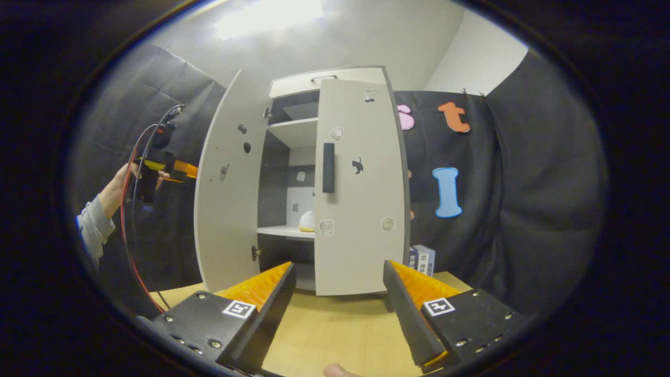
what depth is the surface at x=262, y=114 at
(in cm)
60.3
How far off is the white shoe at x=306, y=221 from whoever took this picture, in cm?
59.4
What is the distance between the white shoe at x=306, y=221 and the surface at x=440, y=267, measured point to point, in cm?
88.2
